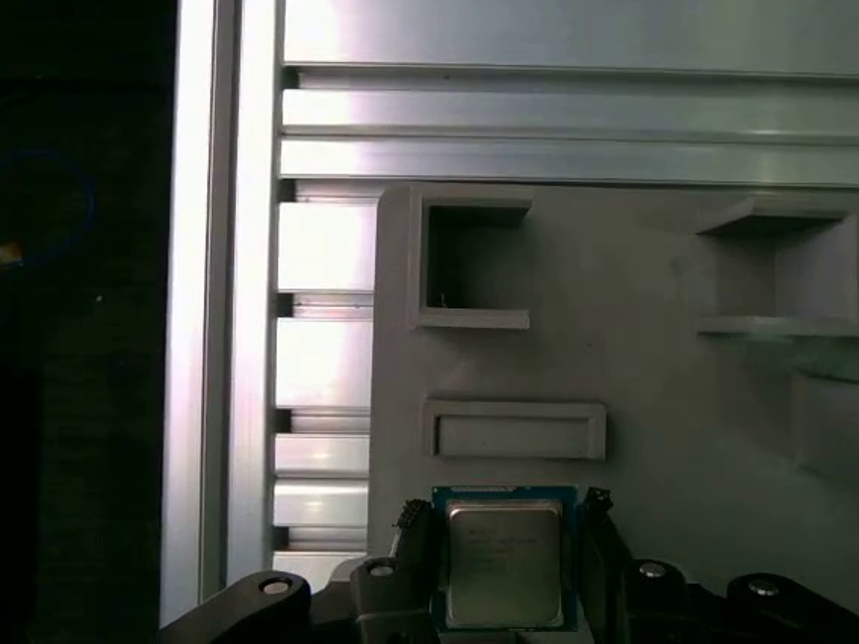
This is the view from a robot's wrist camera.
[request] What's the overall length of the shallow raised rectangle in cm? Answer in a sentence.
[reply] Along its longest axis, the shallow raised rectangle measures 5.5 centimetres.
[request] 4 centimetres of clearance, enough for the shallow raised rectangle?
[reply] yes
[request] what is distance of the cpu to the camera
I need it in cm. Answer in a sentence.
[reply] The cpu sits 15.0 centimetres from the camera.
